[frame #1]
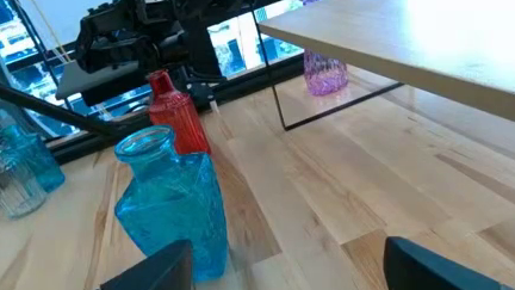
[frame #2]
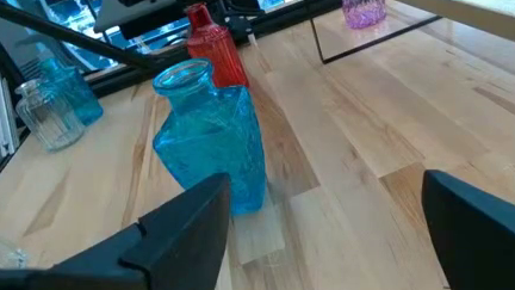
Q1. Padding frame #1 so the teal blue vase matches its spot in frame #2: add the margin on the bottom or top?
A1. bottom

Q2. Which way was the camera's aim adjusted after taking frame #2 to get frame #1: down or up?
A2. up

